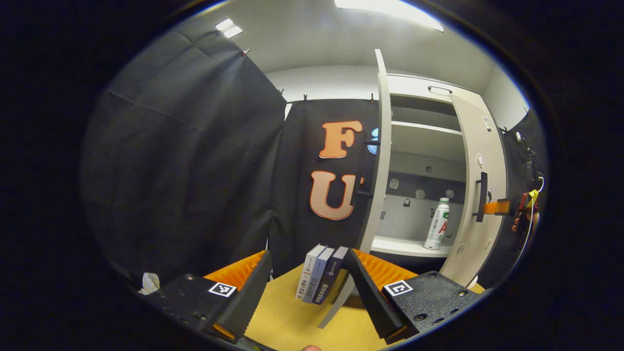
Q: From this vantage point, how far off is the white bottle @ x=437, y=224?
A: The camera is 0.36 metres from the white bottle @ x=437, y=224.
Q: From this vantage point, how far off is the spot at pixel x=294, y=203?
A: The camera is 1.05 metres from the spot at pixel x=294, y=203.
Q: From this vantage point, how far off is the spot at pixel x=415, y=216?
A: The camera is 0.58 metres from the spot at pixel x=415, y=216.
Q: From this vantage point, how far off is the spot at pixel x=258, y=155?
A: The camera is 0.84 metres from the spot at pixel x=258, y=155.
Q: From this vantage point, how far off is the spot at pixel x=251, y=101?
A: The camera is 0.71 metres from the spot at pixel x=251, y=101.
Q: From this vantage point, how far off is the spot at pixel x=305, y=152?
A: The camera is 1.06 metres from the spot at pixel x=305, y=152.
